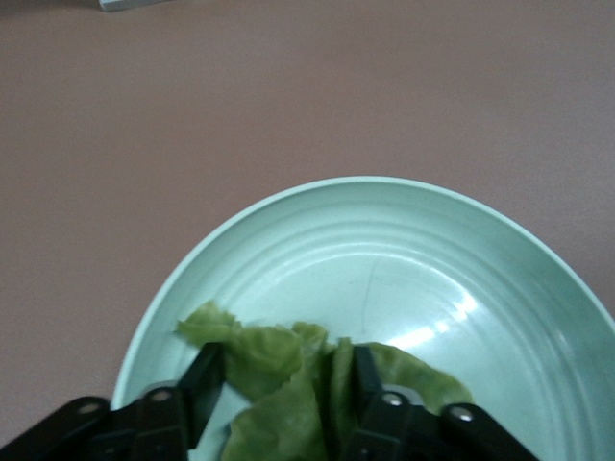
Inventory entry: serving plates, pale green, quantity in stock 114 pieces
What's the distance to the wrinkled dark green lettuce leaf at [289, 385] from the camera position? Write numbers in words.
Thirteen centimetres
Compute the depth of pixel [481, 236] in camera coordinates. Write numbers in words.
Eighteen centimetres
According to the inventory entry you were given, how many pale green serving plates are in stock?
The entry lists 114 pieces in stock.
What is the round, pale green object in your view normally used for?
Holding or serving food
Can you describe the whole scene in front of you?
A pale green plate sits on a plain brownish surface, with a leafy green piece that looks like lettuce on it. My two black gripper fingers reach in from the bottom edge, on either side of part of the leaf. A small piece of a light-coloured object shows at the top left.
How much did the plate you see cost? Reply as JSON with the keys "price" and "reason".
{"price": null, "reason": "I can't tell what the plate cost from a photo."}
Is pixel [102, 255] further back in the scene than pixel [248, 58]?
Nope
